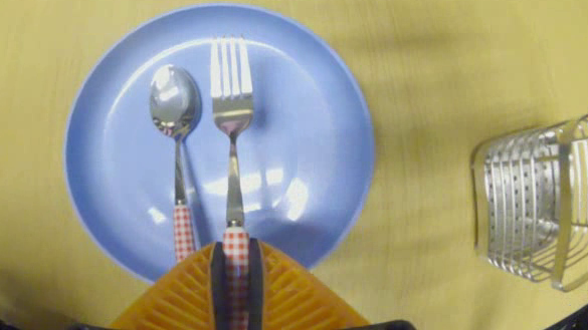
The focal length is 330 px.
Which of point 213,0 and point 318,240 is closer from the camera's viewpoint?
point 318,240

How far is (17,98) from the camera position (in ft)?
0.727

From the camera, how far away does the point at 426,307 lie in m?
0.207

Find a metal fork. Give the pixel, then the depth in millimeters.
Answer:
[231, 90], 178 millimeters

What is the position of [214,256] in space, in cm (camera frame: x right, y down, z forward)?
(-3.2, 4.5, 13.1)

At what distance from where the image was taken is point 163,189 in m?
0.209

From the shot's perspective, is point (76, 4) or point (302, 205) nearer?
point (302, 205)

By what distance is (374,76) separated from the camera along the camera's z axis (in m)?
0.217

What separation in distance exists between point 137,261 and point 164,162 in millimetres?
80

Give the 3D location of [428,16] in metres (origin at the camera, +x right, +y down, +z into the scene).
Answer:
(0.111, -0.126, 0.217)

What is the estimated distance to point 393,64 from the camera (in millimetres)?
217

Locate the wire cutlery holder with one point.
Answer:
[555, 196]

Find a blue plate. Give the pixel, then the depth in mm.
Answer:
[324, 145], 207 mm

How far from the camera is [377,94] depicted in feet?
0.709

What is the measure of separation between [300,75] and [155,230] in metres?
0.154

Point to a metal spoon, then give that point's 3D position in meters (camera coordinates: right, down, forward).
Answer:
[176,105], at (-0.078, -0.044, 0.205)

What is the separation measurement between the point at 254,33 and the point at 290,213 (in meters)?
0.141

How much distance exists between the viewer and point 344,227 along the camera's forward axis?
7.27 inches

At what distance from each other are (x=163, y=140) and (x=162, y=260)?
94 millimetres

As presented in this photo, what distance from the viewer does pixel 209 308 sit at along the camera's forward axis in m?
0.096

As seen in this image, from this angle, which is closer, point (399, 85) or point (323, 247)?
point (323, 247)
